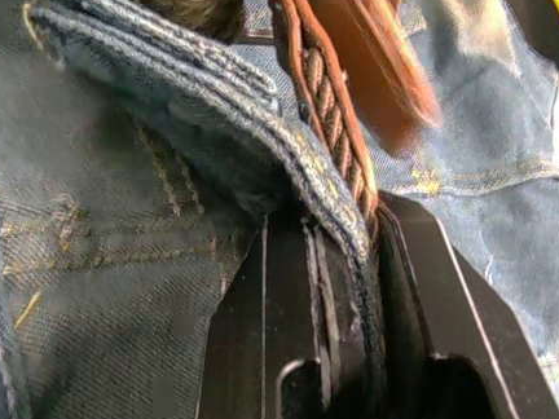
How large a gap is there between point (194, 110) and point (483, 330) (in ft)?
0.18

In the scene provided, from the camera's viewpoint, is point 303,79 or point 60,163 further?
point 60,163

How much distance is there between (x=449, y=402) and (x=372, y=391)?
0.01m

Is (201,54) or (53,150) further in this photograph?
(53,150)

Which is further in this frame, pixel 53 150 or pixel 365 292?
pixel 53 150

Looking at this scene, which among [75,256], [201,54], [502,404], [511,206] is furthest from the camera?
[511,206]

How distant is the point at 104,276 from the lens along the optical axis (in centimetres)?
10.3

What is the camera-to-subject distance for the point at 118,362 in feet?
0.32

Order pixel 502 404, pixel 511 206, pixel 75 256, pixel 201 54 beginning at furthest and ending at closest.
1. pixel 511 206
2. pixel 75 256
3. pixel 201 54
4. pixel 502 404

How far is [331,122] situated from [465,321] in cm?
3.8

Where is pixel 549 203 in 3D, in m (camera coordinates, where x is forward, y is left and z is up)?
(0.262, -0.140, 0.003)

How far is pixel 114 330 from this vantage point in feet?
0.33

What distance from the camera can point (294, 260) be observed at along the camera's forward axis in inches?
2.68

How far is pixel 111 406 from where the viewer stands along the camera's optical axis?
0.09m

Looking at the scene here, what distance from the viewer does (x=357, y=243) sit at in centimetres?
7.2

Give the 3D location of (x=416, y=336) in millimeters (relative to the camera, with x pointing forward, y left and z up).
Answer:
(60, -16, -15)

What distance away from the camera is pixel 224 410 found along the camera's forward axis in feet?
0.18

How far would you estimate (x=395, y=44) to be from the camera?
0.10m

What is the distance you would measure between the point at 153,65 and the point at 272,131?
0.02 m

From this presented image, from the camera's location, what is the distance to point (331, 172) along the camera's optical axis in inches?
3.01

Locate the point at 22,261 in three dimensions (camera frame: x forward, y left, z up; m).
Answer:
(0.097, 0.047, -0.010)
